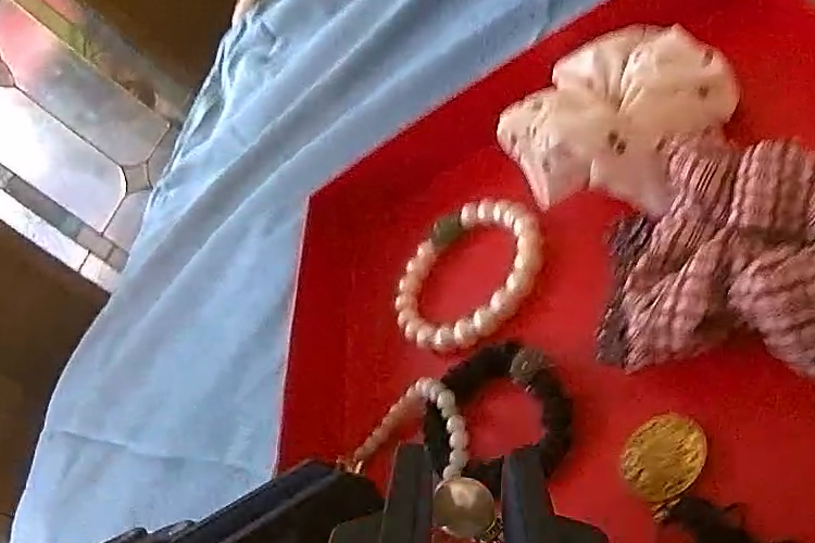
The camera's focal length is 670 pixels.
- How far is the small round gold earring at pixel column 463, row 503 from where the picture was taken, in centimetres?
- 12.0 cm.
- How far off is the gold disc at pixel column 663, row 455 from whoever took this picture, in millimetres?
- 171 mm.
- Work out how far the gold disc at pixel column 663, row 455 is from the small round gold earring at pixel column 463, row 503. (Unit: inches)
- 2.9 in.
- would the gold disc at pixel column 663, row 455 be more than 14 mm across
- Yep.
